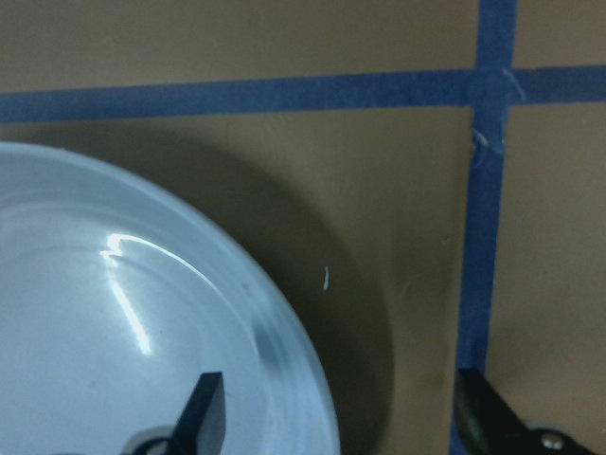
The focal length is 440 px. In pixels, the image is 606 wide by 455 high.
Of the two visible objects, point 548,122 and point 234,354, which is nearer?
point 548,122

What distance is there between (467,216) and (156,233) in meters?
0.100

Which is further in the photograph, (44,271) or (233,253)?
(44,271)

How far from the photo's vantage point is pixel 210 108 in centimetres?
13.9

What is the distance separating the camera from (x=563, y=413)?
0.151 meters

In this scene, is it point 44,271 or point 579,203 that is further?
point 44,271

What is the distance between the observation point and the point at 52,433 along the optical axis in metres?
0.184

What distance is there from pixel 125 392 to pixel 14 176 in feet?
0.294

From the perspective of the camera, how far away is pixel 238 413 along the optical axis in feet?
0.542

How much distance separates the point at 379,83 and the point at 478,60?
2.8cm

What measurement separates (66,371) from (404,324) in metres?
0.132

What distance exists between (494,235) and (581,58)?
5.4 centimetres

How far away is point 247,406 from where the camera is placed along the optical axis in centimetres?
16.3

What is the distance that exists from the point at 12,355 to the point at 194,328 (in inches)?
3.18

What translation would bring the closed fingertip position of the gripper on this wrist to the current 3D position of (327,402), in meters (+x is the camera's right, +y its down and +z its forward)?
(-0.004, 0.003, -0.008)

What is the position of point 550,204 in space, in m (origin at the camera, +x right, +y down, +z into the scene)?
(0.074, -0.007, 0.132)

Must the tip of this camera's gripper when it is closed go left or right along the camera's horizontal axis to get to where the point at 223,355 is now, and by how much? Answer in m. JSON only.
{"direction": "left", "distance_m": 0.041}

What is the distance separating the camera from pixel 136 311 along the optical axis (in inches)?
6.31

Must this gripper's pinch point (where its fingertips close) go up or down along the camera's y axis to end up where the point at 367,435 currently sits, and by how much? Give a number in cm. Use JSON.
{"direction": "down", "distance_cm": 2.0}

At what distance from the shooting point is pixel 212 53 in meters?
0.135

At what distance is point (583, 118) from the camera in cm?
12.4

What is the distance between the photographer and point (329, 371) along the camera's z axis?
0.159 metres

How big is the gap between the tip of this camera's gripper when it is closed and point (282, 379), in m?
0.021

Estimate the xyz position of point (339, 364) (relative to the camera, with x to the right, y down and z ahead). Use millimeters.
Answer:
(12, 49, 158)

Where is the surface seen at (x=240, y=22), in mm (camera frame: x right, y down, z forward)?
(-19, -61, 131)
